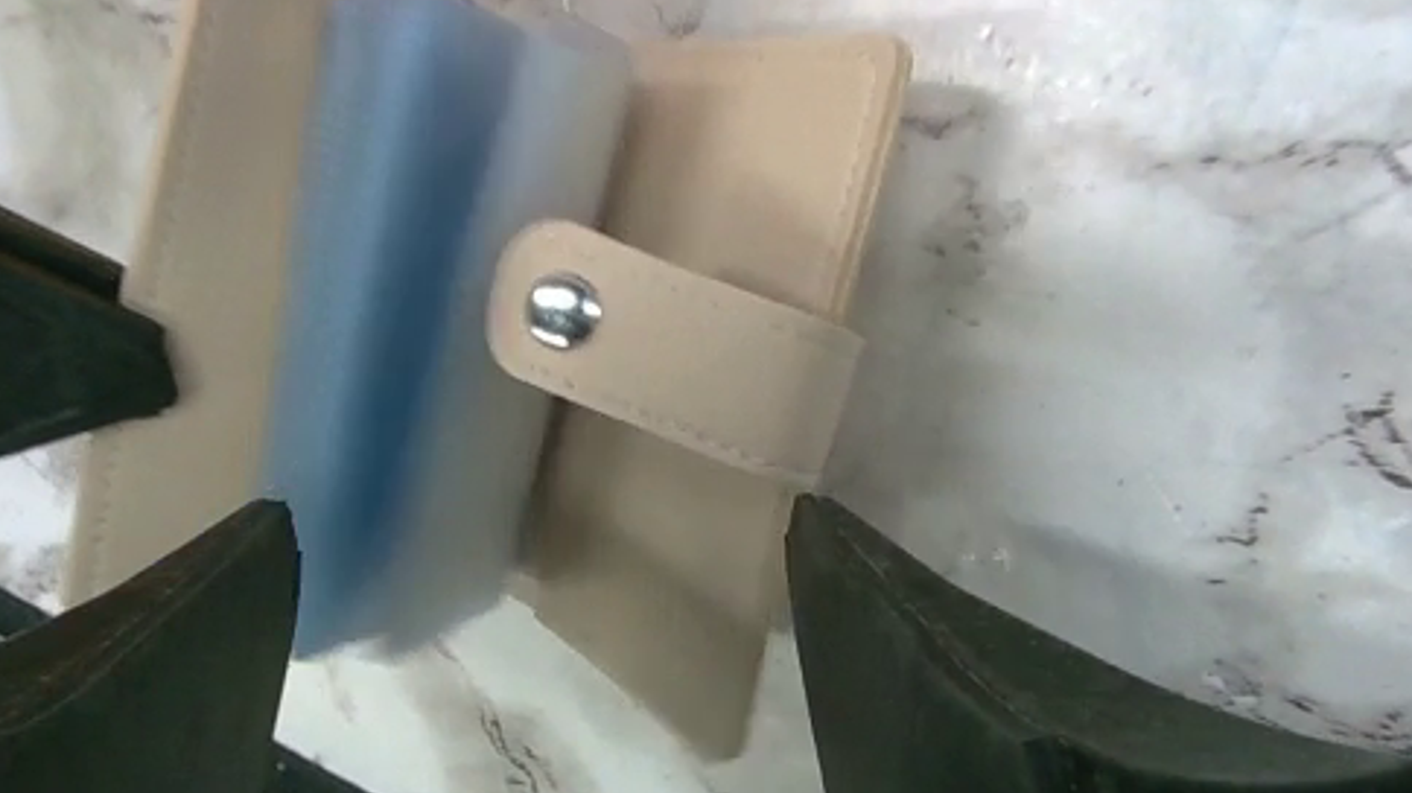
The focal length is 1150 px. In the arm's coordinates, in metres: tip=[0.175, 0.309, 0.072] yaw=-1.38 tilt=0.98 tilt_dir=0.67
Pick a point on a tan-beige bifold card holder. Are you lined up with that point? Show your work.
Tan-beige bifold card holder: at (497, 287)
Where the gripper would land if it went straight down: (642, 505)
Gap right in the picture ≈ -0.006 m
Gap up in the picture ≈ 0.032 m
Picture right, in the arm's axes = (cos(yaw), sin(yaw)) = (cos(-1.38), sin(-1.38)) = (0.190, -0.982)
Picture up, in the arm's axes = (-sin(yaw), cos(yaw)) = (0.982, 0.190)
Move = gap right × picture right + gap up × picture up = -0.006 × (0.190, -0.982) + 0.032 × (0.982, 0.190) = (0.030, 0.012) m
Target = tip + move = (0.175, 0.309) + (0.030, 0.012) = (0.205, 0.321) m
Distance to move = √(0.030² + 0.012²) = 0.032 m
Lined up (within 0.02 m)? 0.032 ≥ 0.02, so no
